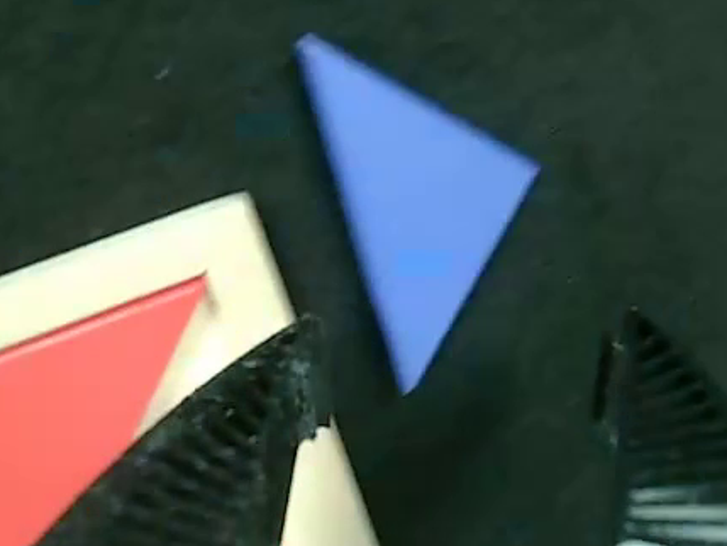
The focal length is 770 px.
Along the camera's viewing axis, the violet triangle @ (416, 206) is 14.7 cm out.
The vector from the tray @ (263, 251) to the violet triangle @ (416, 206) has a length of 3.0 cm.
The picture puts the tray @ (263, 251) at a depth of 14.4 cm.
